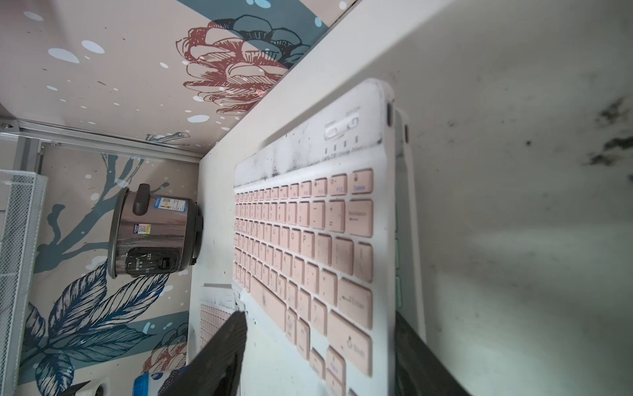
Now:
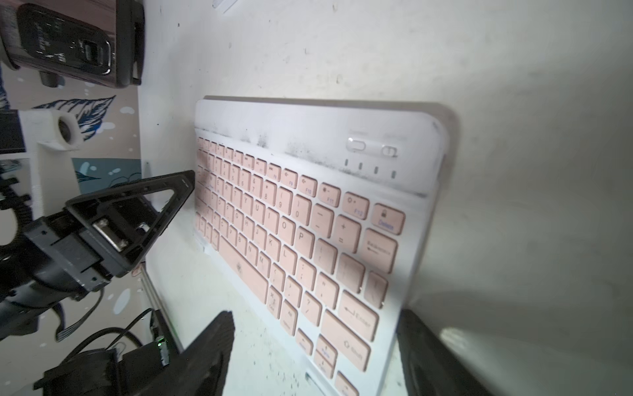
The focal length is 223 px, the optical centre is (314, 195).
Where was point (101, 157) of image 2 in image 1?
[160, 316]
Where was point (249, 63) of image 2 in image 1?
[267, 384]
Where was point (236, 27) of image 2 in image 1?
[260, 346]
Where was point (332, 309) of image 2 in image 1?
moved
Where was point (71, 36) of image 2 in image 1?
[156, 257]
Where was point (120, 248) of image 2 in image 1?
out of view
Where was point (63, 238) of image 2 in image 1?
out of view
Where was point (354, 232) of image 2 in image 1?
moved
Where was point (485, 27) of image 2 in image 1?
out of view
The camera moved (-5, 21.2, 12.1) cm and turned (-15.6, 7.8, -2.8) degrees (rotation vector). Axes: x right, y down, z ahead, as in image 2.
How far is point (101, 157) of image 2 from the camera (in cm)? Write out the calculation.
Match in image 1: (160, 316)
Lens distortion: small, but non-square pixels can throw off triangulation
Estimated depth: about 53.4 cm
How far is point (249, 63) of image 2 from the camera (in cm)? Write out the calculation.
Match in image 1: (267, 384)
Lens distortion: small, but non-square pixels can throw off triangulation
Estimated depth: about 16.4 cm
